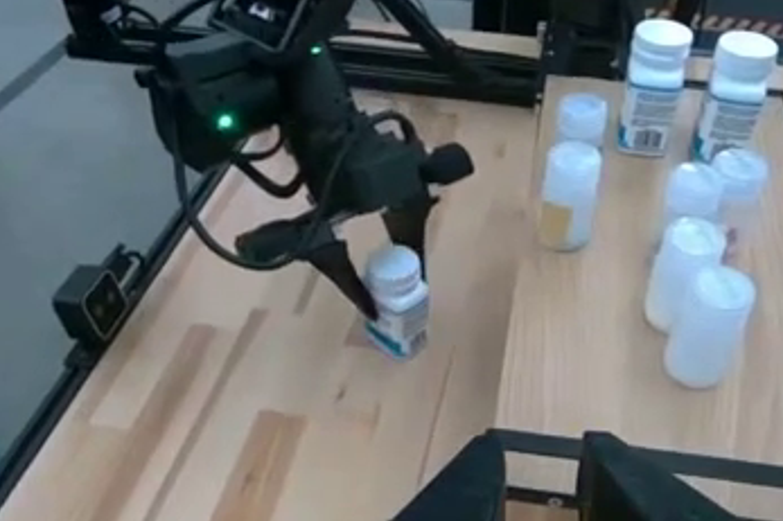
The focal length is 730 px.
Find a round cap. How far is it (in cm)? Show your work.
Pixel: (748, 50)
Edge pixels: (714, 56), (775, 56)
Size in the image = 775 - 714 = 61 px
Physical size ≈ 3.9 cm
Distance from the camera = focal length · physical size / size in the image = 730 · 3.9 / 61 = 46.7 cm
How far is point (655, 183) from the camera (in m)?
0.513
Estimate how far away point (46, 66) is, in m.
2.475
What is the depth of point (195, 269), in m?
0.644
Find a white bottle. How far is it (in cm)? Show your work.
Pixel: (662, 39)
Edge pixels: (640, 155), (665, 22)
Size in the image = √((665 - 640)² + (155 - 22)²) = 135 px
Physical size ≈ 9.0 cm
Distance from the camera = focal length · physical size / size in the image = 730 · 9.0 / 135 = 48.7 cm
